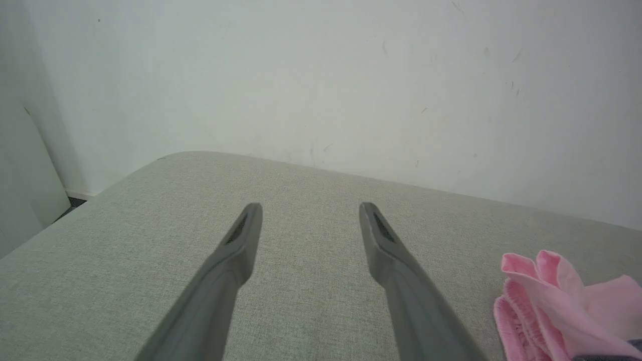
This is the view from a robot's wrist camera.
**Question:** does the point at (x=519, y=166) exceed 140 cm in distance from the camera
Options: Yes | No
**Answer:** No

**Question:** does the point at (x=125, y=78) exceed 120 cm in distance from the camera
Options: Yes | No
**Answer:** No

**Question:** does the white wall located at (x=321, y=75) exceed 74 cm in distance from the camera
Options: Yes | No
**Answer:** No

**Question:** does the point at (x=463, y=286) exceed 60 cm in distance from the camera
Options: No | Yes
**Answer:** No

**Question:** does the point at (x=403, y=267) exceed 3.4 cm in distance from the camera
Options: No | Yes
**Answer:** Yes

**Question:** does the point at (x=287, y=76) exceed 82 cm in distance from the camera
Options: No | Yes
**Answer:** No

